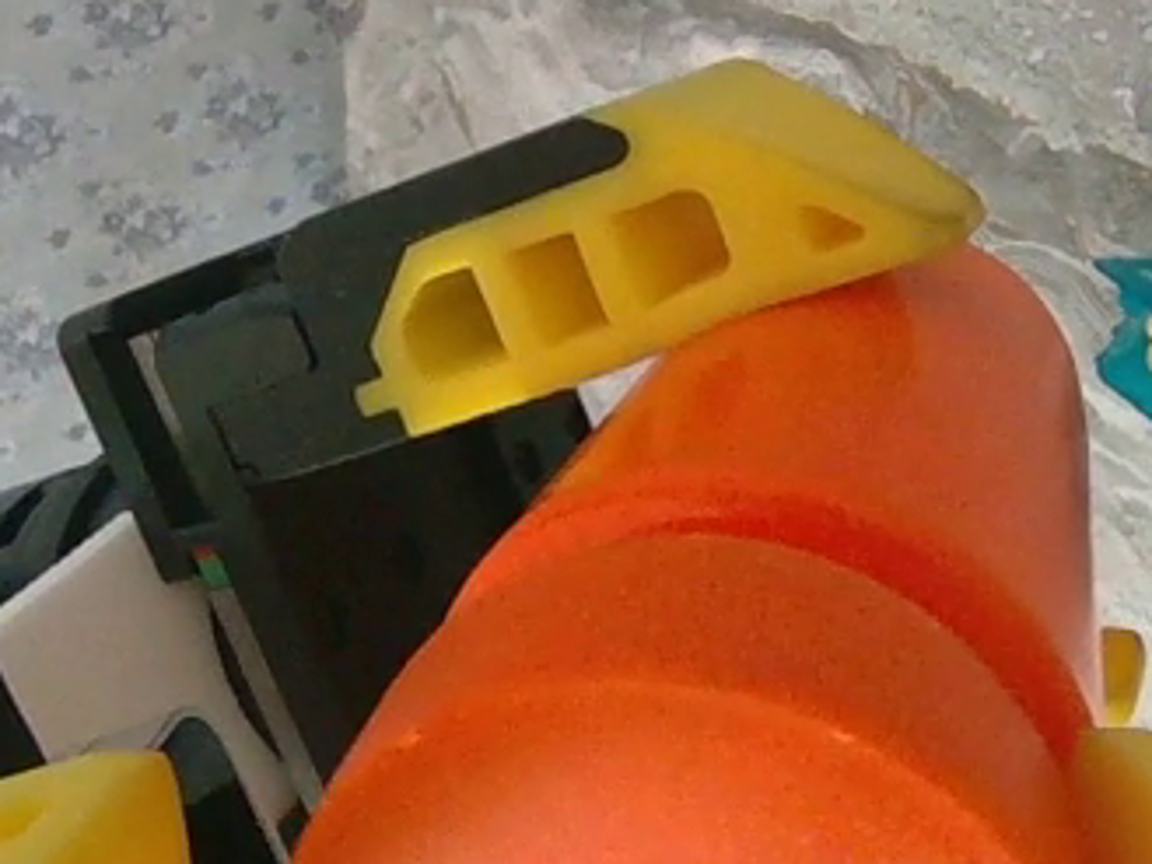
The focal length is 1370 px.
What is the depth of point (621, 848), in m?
0.075
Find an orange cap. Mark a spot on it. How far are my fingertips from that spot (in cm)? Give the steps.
Where the fingertips would meet: at (622, 805), depth ≈ 9.3 cm
Orange cap: at (698, 837), depth ≈ 7.4 cm
Forward = object depth - fingertip depth = 7.4 - 9.3 = -1.9 cm
Right of the fingertips ≈ 0.4 cm
Down from the fingertips ≈ -0.6 cm
Distance = √(forward² + right² + down²) = √((-1.9)² + 0.4² + (-0.6)²) = 2.0 cm
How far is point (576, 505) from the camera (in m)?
0.099
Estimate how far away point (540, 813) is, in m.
0.076
